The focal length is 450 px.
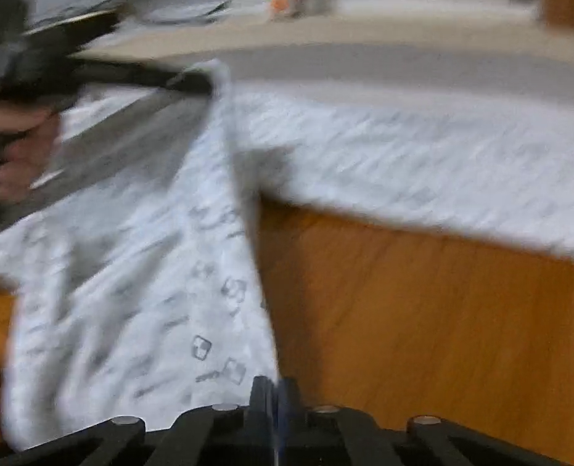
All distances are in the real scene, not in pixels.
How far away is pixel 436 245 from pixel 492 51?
0.24 m

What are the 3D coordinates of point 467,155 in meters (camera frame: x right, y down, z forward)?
(0.148, -0.065, 0.359)

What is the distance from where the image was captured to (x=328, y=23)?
0.45 m

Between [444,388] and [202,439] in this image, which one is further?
[444,388]

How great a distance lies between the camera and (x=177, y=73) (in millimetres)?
293

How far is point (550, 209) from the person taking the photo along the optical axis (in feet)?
0.92

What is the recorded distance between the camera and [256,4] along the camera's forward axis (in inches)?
23.62

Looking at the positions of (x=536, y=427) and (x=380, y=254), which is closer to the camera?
(x=536, y=427)

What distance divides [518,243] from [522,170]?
4.41 inches

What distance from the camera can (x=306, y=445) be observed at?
0.09 m

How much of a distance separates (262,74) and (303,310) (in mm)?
412

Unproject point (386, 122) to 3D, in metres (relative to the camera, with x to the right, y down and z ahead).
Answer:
(0.097, -0.108, 0.439)

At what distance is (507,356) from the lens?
18.4 cm

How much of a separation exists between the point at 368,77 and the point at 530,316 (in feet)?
1.21

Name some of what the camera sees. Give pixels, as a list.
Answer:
- garment [154, 297]

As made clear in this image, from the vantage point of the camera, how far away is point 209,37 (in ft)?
1.71

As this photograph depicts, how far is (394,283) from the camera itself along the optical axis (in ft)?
0.78

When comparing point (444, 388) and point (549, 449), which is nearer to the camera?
point (549, 449)
